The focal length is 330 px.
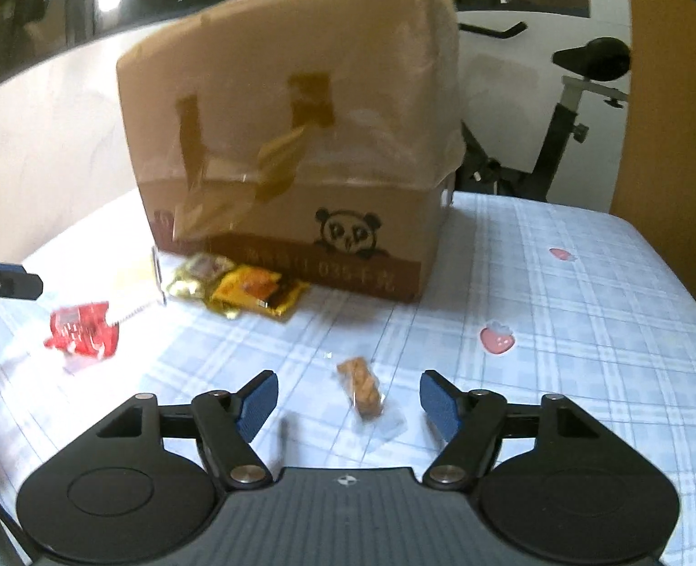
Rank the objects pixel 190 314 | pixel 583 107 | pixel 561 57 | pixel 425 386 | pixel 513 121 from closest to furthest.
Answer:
pixel 425 386, pixel 190 314, pixel 561 57, pixel 583 107, pixel 513 121

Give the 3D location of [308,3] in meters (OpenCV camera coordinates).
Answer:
(-0.023, -0.162, 0.144)

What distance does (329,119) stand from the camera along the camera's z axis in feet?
0.614

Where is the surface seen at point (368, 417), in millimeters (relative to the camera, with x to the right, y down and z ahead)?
(11, 71, 167)

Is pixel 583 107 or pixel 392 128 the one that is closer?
pixel 392 128

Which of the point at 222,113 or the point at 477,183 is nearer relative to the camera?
the point at 222,113

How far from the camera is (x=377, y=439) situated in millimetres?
156

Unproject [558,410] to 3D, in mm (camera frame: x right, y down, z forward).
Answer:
(58, 35, 74)

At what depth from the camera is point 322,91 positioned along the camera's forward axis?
0.177m

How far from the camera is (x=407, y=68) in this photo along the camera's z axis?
154 mm

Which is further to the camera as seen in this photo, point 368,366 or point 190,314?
point 190,314

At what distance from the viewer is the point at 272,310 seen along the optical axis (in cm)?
23.5

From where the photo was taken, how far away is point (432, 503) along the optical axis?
4.7cm

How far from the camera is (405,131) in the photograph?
6.94 inches

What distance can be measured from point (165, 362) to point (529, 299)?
276mm

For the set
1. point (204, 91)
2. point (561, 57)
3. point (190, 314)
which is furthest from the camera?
point (561, 57)

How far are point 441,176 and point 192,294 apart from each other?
21.1 cm

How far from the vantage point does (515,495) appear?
45mm

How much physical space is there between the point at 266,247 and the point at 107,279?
0.641ft

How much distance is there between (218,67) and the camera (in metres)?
0.188

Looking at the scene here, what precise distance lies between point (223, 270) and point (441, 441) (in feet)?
0.727

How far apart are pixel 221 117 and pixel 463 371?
9.35 inches

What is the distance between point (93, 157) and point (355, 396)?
1.266 metres
